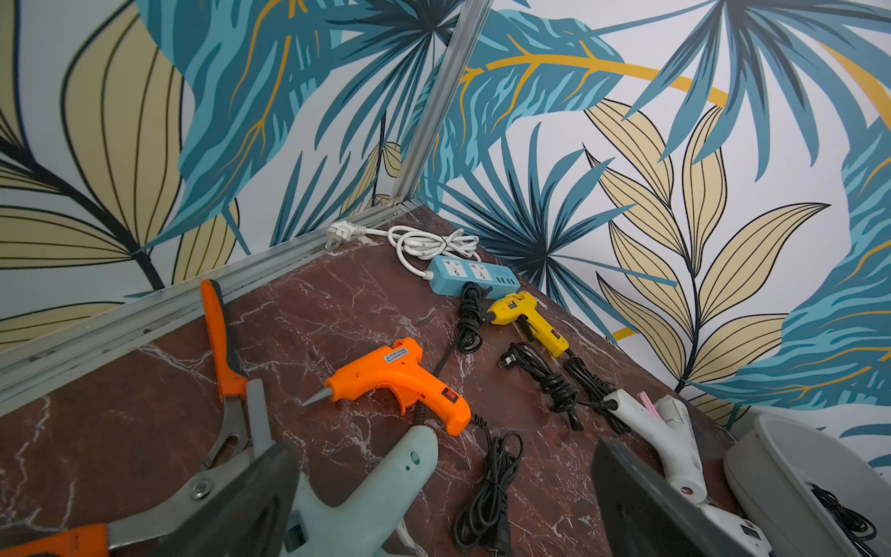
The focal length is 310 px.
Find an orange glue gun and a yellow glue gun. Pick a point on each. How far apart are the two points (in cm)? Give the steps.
Orange glue gun: pixel (388, 368), depth ≈ 29.9 cm
Yellow glue gun: pixel (515, 306), depth ≈ 47.8 cm
Gap across the image ≈ 16.7 cm
Depth gap = 47.8 - 29.9 = 17.9 cm
Distance = √(gap across the image² + depth gap²) = √(16.7² + 17.9²) = 24.5 cm
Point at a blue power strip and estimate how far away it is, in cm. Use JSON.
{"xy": [453, 271], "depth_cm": 45.9}
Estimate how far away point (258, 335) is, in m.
0.290
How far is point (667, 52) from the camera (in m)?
0.448
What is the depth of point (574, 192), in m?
0.561
